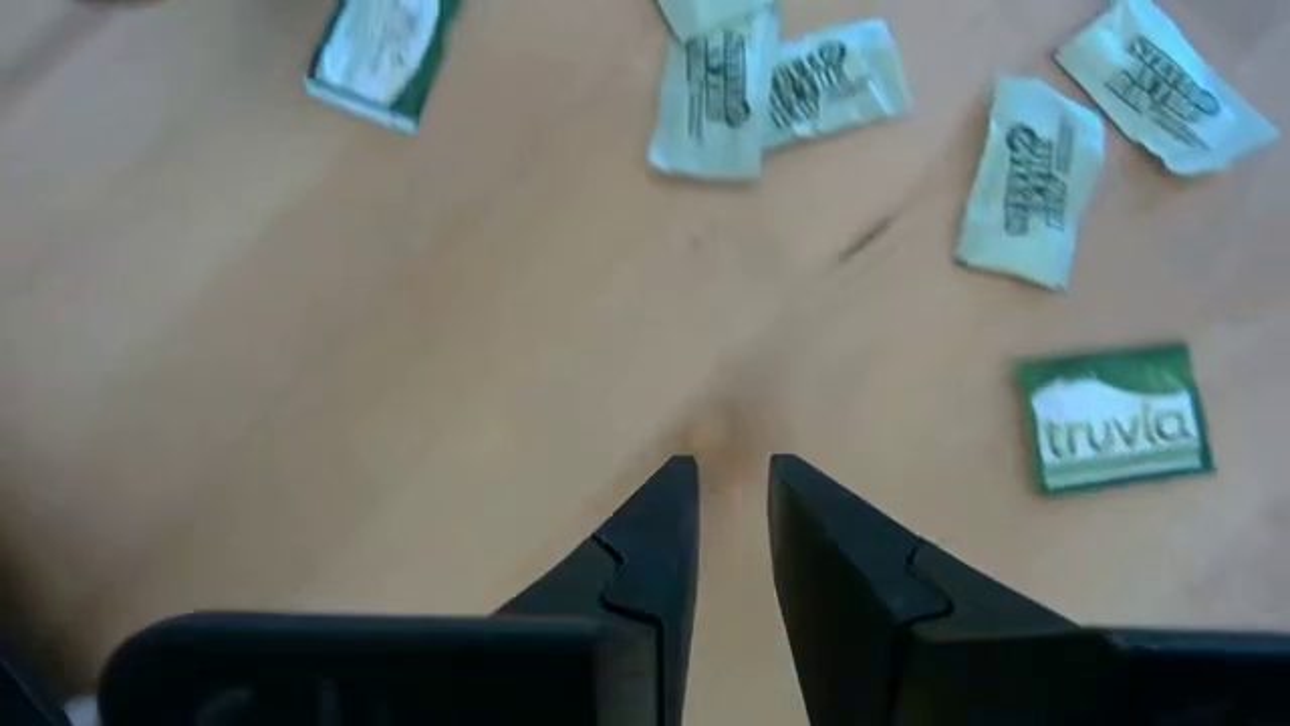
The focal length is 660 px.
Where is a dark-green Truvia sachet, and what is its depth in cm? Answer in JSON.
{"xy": [1113, 420], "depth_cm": 19.1}
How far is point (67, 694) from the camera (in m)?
0.203
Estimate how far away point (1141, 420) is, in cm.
19.1
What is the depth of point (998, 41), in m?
0.207
